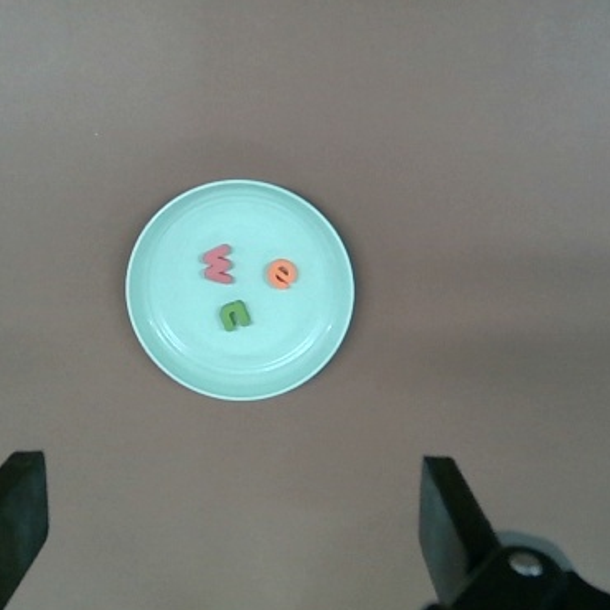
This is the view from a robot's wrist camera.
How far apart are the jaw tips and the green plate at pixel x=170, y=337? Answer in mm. The gap is 430 mm.
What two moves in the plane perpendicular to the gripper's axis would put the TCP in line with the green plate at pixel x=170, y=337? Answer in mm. Move the gripper 86 mm to the left and 79 mm down.
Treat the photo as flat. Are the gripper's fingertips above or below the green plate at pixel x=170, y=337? The gripper's fingertips appear below the green plate at pixel x=170, y=337 in the photo.
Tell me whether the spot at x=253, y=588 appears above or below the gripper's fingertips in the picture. The spot at x=253, y=588 appears below the gripper's fingertips in the picture.
